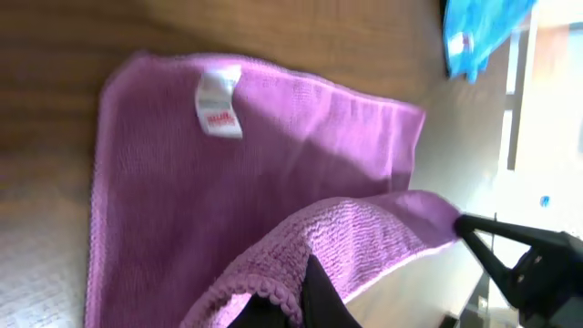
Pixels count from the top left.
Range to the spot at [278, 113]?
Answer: approximately 0.185 m
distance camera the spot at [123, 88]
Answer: approximately 0.121 m
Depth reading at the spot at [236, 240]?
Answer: approximately 0.173 m
